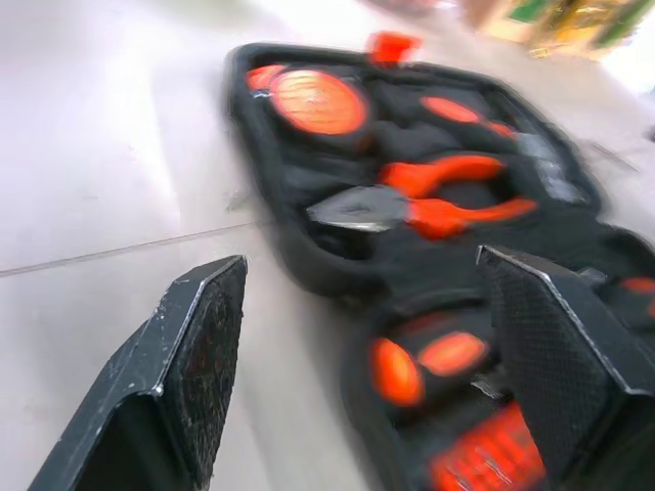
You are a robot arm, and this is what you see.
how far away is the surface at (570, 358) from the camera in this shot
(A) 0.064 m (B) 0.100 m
(A)
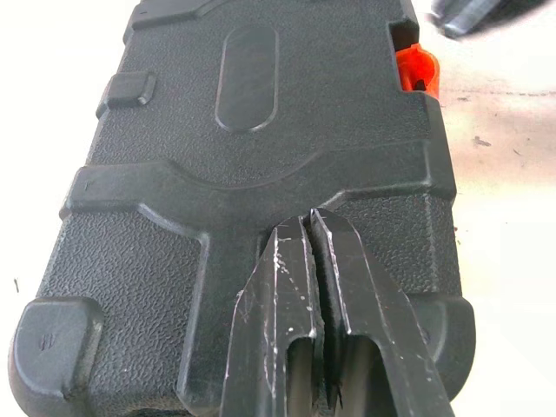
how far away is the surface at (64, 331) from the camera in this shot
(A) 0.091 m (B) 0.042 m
(A)
